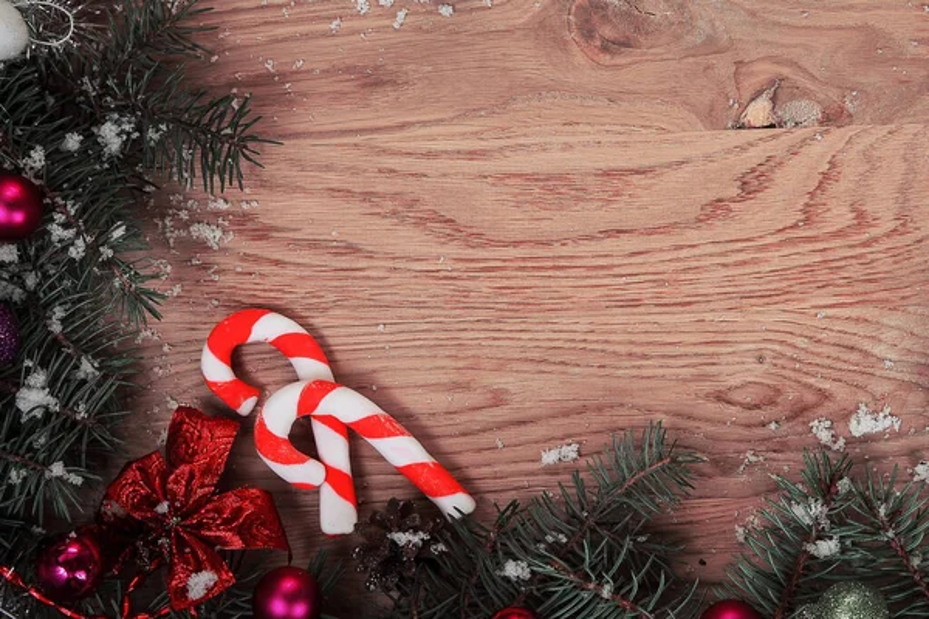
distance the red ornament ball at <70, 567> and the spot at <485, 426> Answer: 7.3 inches
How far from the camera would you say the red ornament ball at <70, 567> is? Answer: 23.3 inches
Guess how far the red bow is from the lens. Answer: 24.2 inches
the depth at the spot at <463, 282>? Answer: 24.9 inches
